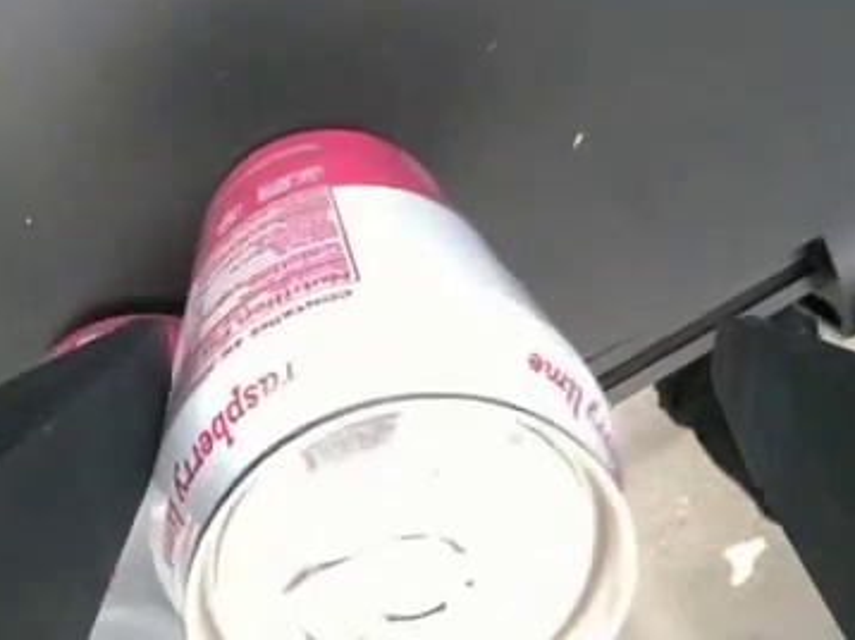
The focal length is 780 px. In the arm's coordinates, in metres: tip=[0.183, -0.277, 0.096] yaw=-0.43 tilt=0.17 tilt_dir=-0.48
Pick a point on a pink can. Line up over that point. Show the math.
Pink can: pixel (364, 428)
Spot straight below the gripper: (441, 352)
Error right in the picture ≈ -0.015 m
Error up in the picture ≈ 0.003 m
Picture right, in the arm's axes = (cos(yaw), sin(yaw)) = (cos(-0.43), sin(-0.43)) = (0.909, -0.417)
Picture up, in the arm's axes = (-sin(yaw), cos(yaw)) = (0.417, 0.909)
Move = error right × picture right + error up × picture up = -0.015 × (0.909, -0.417) + 0.003 × (0.417, 0.909) = (-0.012, 0.009) m
New position = tip + move = (0.183, -0.277) + (-0.012, 0.009) = (0.171, -0.268) m
Length of the move = √((-0.012)² + 0.009²) = 0.015 m
Already lined up (within 0.02 m)? 0.015 < 0.02, so yes
